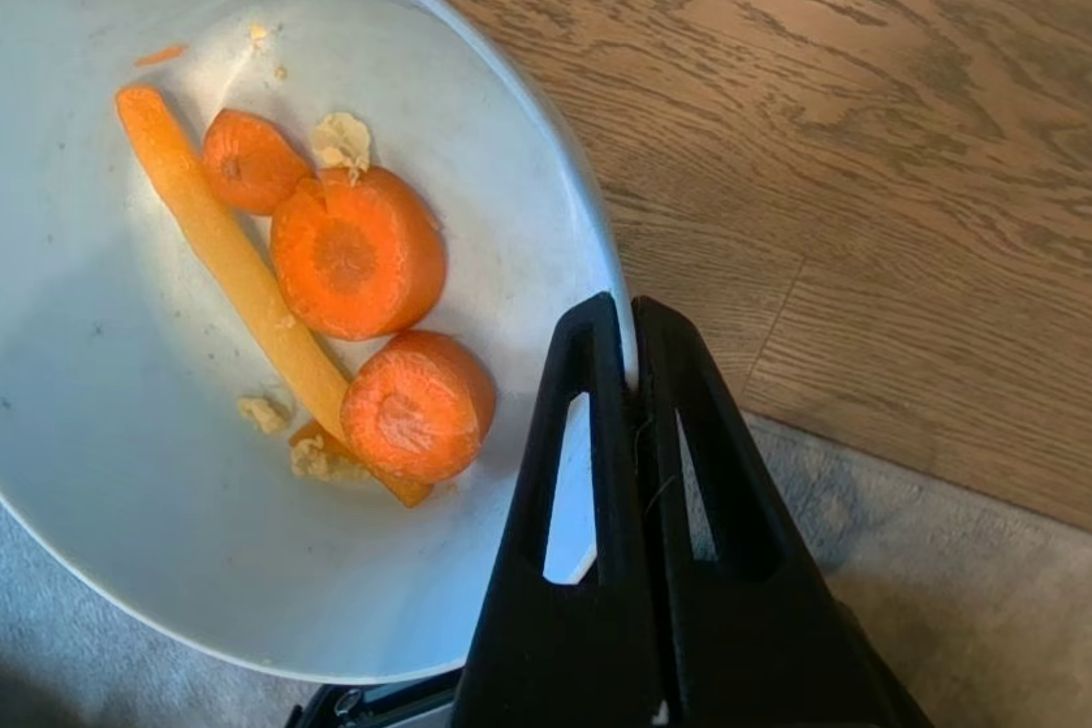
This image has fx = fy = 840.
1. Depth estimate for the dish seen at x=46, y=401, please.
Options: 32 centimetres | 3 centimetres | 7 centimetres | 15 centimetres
15 centimetres
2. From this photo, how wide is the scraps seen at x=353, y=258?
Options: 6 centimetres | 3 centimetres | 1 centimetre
3 centimetres
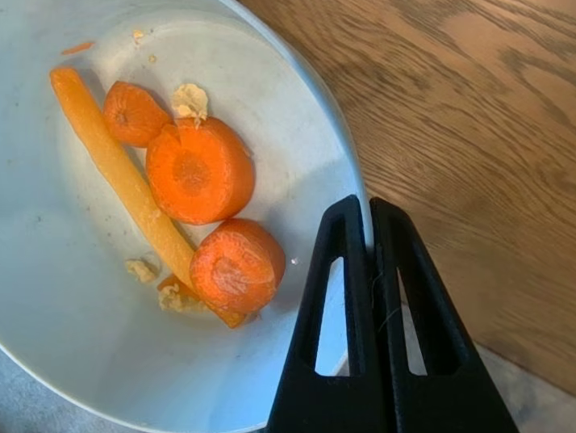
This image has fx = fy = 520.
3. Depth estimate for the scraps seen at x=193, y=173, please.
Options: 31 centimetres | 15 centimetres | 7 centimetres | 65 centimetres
15 centimetres
